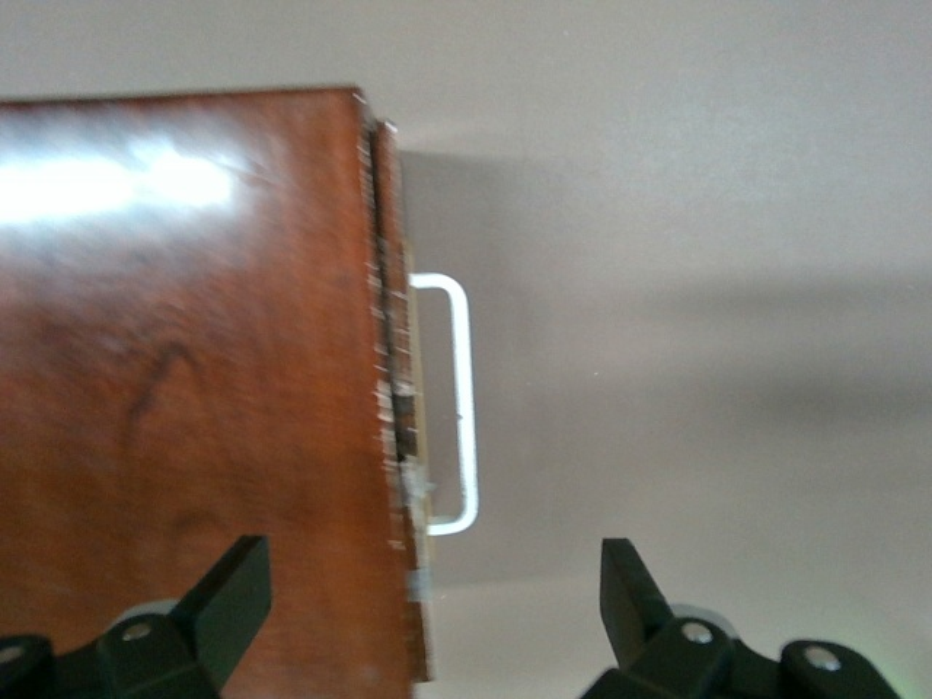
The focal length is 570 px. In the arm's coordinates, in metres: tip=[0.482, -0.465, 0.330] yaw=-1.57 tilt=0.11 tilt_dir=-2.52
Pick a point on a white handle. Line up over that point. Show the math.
White handle: pixel (441, 524)
Where the gripper would land: (433, 358)
Gap right in the picture ≈ 0.003 m
Gap up in the picture ≈ -0.160 m
Picture right, in the arm's axes = (cos(yaw), sin(yaw)) = (cos(-1.57), sin(-1.57)) = (0.001, -1.000)
Picture up, in the arm's axes = (-sin(yaw), cos(yaw)) = (1.000, 0.001)
Move = gap right × picture right + gap up × picture up = 0.003 × (0.001, -1.000) + (-0.160) × (1.000, 0.001) = (-0.160, -0.003) m
New position = tip + move = (0.482, -0.465) + (-0.160, -0.003) = (0.322, -0.468) m
Length of the move = √((-0.160)² + (-0.003)²) = 0.160 m
Lined up to begin with (within 0.02 m)? 0.160 ≥ 0.02, so no
